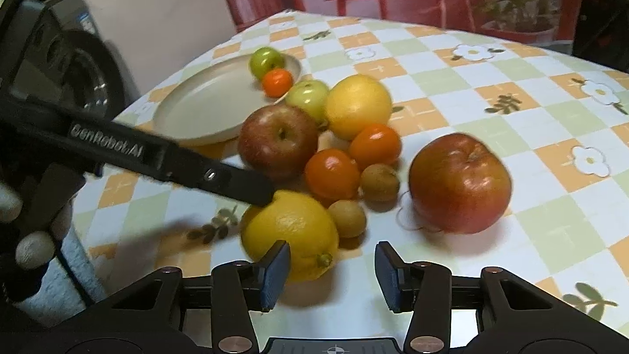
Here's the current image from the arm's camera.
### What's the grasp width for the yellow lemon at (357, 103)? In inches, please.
2.2 in

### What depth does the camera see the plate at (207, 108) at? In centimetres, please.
38.6 cm

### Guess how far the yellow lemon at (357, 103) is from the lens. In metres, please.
0.262 m

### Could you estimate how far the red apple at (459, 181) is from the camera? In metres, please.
0.175 m

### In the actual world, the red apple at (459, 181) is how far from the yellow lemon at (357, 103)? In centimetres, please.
11.9 cm

